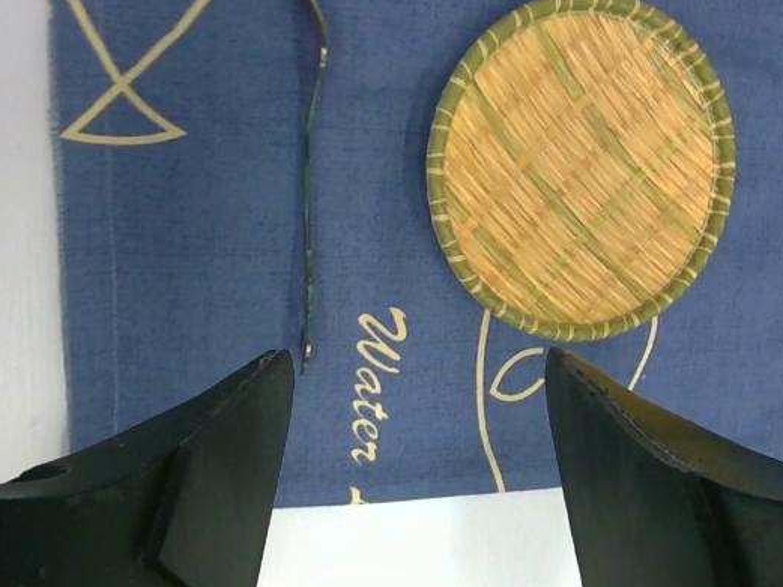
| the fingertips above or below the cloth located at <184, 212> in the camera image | Below |
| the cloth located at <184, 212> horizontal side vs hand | Left |
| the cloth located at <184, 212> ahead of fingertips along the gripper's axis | 12.1 centimetres |
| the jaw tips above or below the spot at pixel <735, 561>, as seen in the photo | Above |
